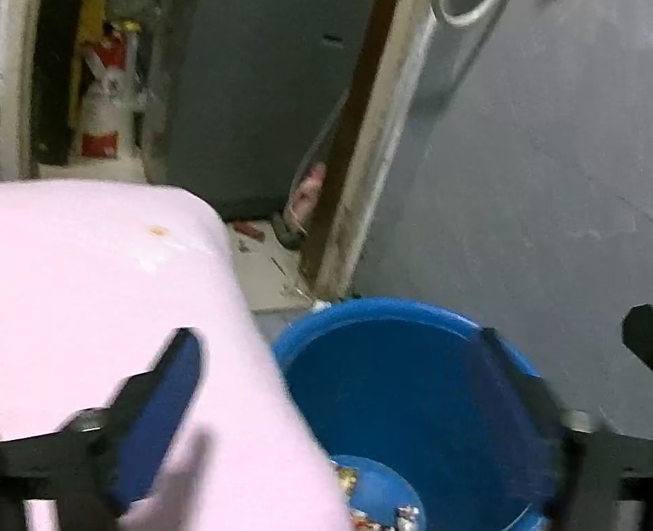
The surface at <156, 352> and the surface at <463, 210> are 74.2 cm apart.
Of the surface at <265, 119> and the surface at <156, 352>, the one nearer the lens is the surface at <156, 352>.
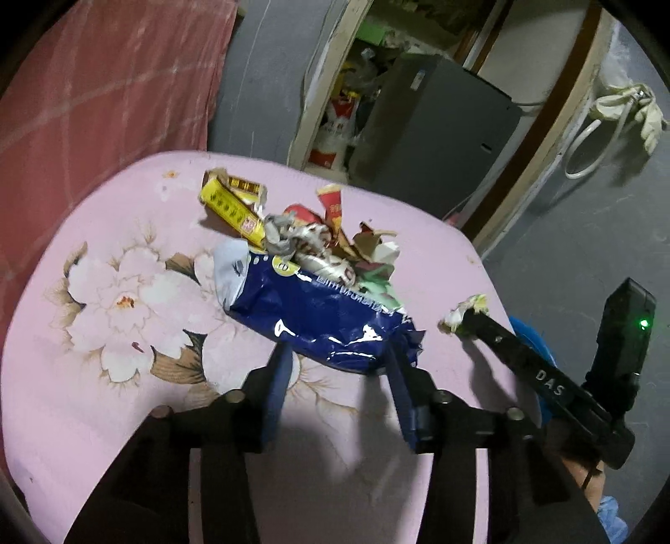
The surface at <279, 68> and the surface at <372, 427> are 64.2 cm apart.
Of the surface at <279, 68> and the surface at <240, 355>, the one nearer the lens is the surface at <240, 355>.
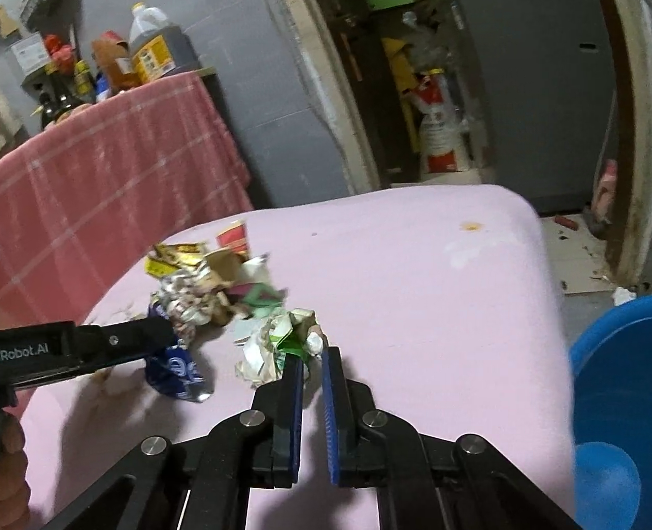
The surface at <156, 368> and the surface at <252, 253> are 15.6 cm apart.
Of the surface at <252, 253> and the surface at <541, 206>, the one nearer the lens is the surface at <252, 253>.
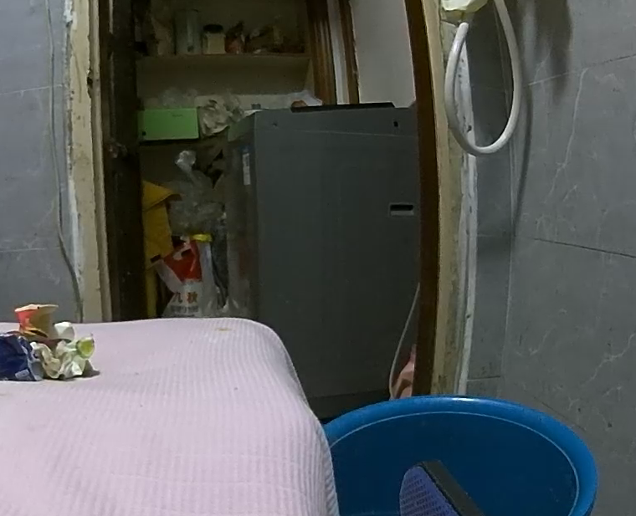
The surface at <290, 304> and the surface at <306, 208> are 24.8 cm apart.
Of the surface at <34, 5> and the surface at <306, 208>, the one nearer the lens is the surface at <34, 5>.
